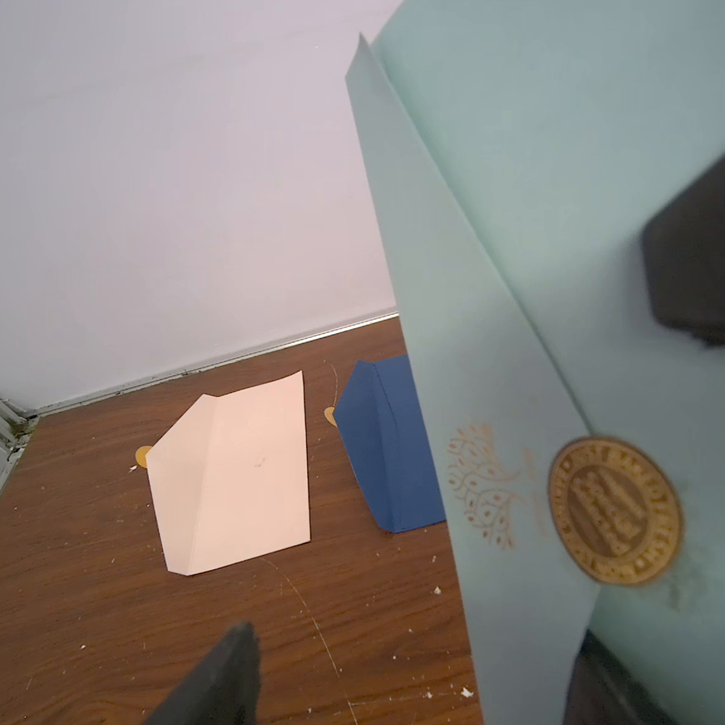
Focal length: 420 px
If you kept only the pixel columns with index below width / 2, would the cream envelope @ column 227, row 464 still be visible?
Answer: yes
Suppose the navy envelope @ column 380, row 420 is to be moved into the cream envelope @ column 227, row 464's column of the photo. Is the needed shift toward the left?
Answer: yes
